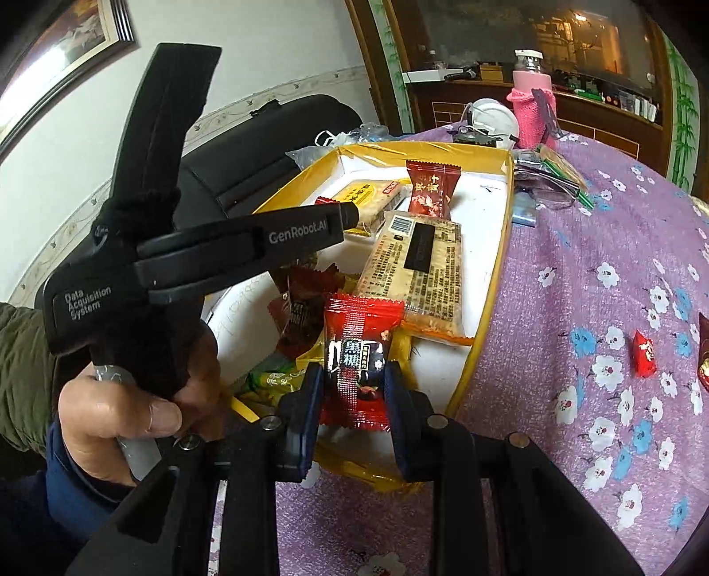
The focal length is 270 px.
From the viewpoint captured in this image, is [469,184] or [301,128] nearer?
[469,184]

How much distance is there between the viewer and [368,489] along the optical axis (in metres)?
0.114

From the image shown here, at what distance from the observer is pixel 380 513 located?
4.06 inches

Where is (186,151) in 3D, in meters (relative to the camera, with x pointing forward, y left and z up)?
(0.944, 0.769, 0.679)

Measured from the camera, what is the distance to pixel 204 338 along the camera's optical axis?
4.18 inches

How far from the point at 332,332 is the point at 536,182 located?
29.2 centimetres

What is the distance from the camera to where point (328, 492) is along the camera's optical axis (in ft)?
0.380

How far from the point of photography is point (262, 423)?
0.253 feet

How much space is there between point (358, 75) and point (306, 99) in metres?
0.560

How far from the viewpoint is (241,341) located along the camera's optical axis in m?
0.201

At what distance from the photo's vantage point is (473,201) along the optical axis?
0.245m

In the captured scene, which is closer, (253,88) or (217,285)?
(217,285)

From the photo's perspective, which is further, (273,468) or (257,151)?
(257,151)

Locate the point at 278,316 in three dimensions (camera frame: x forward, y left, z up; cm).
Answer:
(19.2, 5.5, -1.3)

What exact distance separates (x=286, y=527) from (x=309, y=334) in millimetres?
118

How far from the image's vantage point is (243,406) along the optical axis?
127mm

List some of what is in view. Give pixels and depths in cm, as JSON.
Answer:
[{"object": "black label", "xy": [359, 355], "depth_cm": 12.3}]

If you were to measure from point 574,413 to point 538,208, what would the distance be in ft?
0.733
